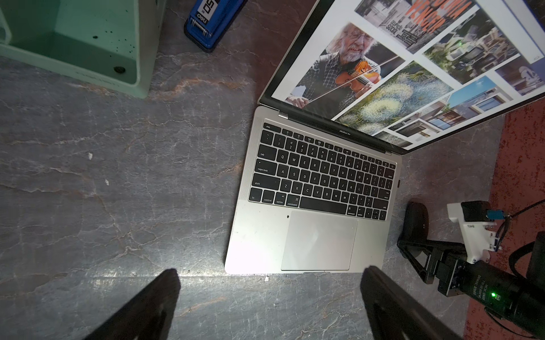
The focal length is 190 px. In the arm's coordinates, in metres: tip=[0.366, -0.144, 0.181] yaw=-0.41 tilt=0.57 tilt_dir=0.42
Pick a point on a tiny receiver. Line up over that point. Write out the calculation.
Tiny receiver: at (398, 183)
Where the gripper would land: (219, 202)
Error right in the image ≈ 0.339 m
Error up in the image ≈ 0.008 m
Image right, in the arm's axes = (cos(yaw), sin(yaw)) = (cos(-0.41), sin(-0.41)) = (0.917, -0.399)
Image up, in the arm's axes = (-sin(yaw), cos(yaw)) = (0.399, 0.917)
Move = error right * image right + error up * image up = 0.339 * (0.917, -0.399) + 0.008 * (0.399, 0.917) = (0.314, -0.128) m
New position = tip + move = (0.366, -0.144) + (0.314, -0.128) = (0.680, -0.272) m
Distance to move = sqrt(0.314^2 + (-0.128)^2) = 0.339 m
Lined up to begin with (within 0.02 m)? 0.339 >= 0.02, so no
